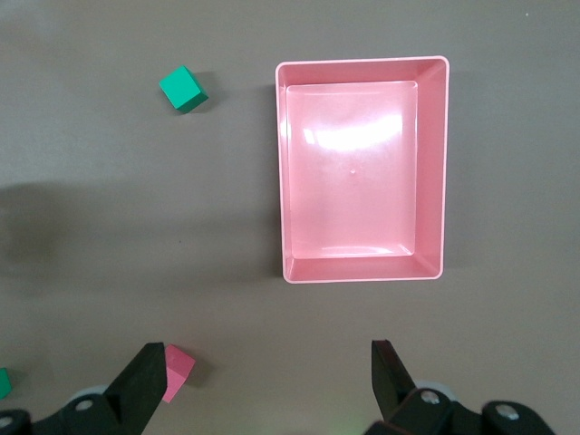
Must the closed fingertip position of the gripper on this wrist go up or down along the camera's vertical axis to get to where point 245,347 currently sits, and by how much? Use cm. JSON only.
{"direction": "down", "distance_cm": 18.2}

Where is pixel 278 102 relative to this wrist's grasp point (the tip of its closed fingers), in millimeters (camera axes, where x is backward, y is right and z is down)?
(-337, -8, -226)

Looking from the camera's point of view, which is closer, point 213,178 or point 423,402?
point 423,402

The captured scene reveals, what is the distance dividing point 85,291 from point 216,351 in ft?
0.876

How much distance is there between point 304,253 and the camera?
0.625 meters

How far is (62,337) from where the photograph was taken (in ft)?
2.175

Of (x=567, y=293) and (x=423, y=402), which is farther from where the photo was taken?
(x=567, y=293)

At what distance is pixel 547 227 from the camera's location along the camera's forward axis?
1.982ft

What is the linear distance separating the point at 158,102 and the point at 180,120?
0.047 m

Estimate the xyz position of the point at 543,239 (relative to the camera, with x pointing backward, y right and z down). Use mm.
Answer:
(-608, 440, 36)

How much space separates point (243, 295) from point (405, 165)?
0.367 m

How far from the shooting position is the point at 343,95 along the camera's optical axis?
57.7 cm

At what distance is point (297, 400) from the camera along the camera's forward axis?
672 millimetres

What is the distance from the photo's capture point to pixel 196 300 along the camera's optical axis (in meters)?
0.644

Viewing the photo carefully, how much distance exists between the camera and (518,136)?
0.581 m

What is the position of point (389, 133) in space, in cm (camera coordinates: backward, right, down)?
(-58.5, 16.2, -14.3)

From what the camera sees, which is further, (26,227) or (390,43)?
(26,227)

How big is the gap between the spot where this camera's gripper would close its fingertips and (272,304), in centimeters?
48.9

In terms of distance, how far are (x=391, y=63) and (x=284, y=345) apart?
50.9cm

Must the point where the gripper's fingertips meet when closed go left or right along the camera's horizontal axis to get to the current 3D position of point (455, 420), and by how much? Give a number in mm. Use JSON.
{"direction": "right", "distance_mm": 57}

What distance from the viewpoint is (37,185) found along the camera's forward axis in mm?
617

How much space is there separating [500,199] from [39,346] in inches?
35.11

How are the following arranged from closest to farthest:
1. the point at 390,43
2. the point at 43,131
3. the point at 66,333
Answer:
the point at 390,43 → the point at 43,131 → the point at 66,333

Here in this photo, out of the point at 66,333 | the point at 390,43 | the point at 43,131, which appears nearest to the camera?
the point at 390,43

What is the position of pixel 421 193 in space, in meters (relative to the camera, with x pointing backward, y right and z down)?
(-0.579, 0.215, -0.042)

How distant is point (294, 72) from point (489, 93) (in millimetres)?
327

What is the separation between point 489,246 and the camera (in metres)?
0.613
